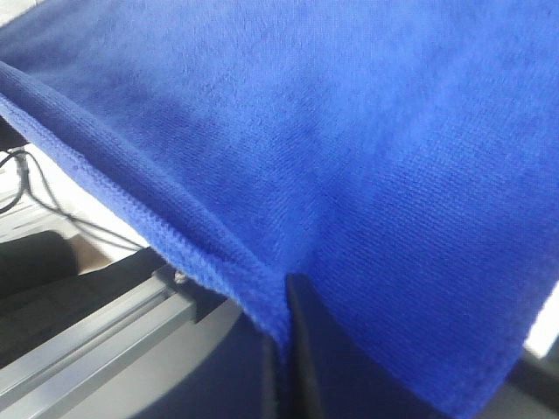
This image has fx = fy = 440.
Prompt: From this vantage point, how far off is the surface at 220,401?
Response: Approximately 65 millimeters

Prompt: What's the camera's distance to the surface at 106,345?
Response: Approximately 274 millimeters

Prompt: Is the surface at 199,310 or the surface at 61,400 the nearer one?
Response: The surface at 61,400

Prompt: Now find how far the surface at 199,310 is from the surface at 112,359.
Response: Approximately 62 millimeters

Prompt: For this image, determine the depth of the surface at 359,370.
Response: Approximately 75 millimeters

Prompt: Looking at this photo, what's the depth of the surface at 160,351?
Response: Approximately 287 millimeters

Prompt: Find the distance between the surface at 112,359 and the camera.
Response: Approximately 264 millimeters

